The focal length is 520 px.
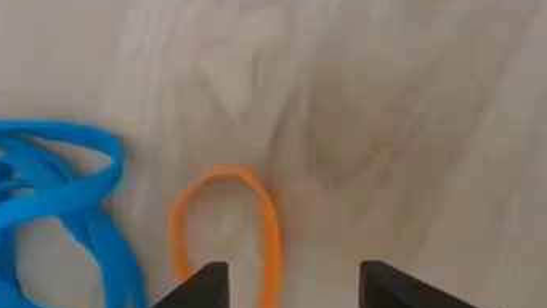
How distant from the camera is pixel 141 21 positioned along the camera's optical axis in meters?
0.135

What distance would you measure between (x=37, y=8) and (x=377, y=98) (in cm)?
9.1

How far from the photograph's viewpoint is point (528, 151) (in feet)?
0.439

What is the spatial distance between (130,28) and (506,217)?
108mm

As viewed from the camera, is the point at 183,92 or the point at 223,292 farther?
the point at 183,92

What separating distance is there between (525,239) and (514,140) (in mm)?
26

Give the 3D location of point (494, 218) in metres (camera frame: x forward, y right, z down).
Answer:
(0.136, 0.057, 0.017)

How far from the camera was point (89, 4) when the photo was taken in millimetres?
135

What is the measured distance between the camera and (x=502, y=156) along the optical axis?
13.4 centimetres

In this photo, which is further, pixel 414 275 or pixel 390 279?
pixel 414 275

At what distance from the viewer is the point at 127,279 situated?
0.137 meters

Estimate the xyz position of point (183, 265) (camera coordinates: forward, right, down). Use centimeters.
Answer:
(14.0, -2.5, 3.1)

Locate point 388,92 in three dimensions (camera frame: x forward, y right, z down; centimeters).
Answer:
(13.4, 2.9, -1.5)

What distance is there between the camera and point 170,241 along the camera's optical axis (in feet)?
0.458

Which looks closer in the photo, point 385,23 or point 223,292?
point 223,292

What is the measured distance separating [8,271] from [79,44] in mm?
66

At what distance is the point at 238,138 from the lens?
0.449ft

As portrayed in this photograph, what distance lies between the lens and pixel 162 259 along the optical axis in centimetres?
14.1

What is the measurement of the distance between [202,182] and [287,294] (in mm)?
38

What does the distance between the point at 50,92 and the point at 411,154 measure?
0.316 feet

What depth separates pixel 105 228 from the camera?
0.443 ft
